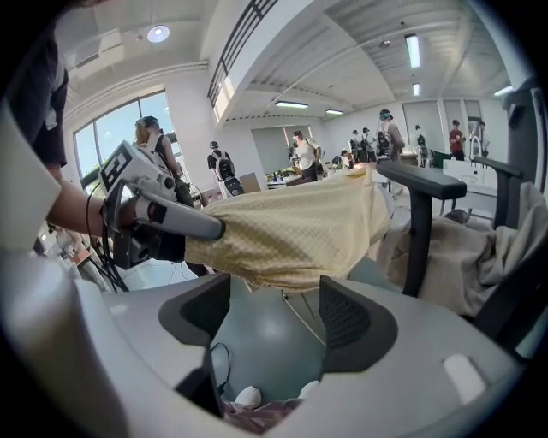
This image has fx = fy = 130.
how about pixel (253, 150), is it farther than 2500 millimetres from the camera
Yes.
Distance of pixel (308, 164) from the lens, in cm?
From the lens, pixel (308, 164) is about 247.0 centimetres away.
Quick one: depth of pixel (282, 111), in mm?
The distance from the camera to pixel (282, 111) is 3984 millimetres.
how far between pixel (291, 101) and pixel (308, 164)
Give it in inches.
Pixel (291, 101) and pixel (308, 164) are 90.0 inches apart.
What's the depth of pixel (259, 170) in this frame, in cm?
The z-distance from the camera to pixel (259, 170) is 457.2 centimetres.
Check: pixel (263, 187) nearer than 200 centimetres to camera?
No.
